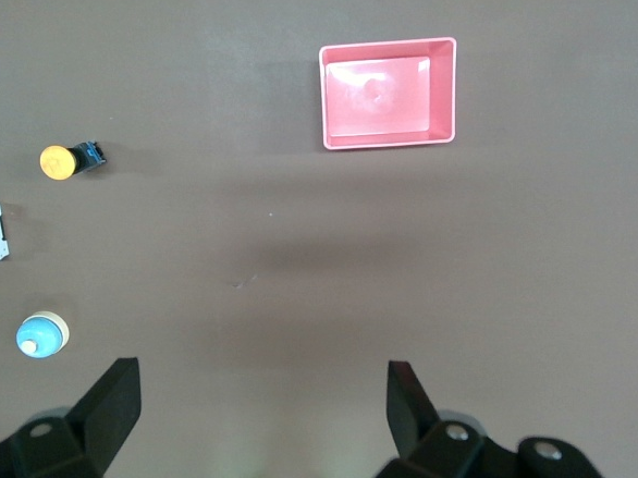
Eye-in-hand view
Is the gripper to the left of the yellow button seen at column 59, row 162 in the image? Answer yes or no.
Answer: No.
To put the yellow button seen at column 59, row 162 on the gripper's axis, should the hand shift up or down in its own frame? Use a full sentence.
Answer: In gripper coordinates, pointing straight at the yellow button seen at column 59, row 162 requires the gripper to move up.
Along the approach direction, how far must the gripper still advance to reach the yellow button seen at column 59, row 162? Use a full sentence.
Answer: The fingertips would draw even with the yellow button seen at column 59, row 162 after a forward move of 324 millimetres.
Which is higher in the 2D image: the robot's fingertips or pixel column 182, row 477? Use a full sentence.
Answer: In the 2D image, the robot's fingertips appear higher than pixel column 182, row 477.
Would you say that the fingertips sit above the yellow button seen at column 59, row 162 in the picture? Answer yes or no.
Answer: No.
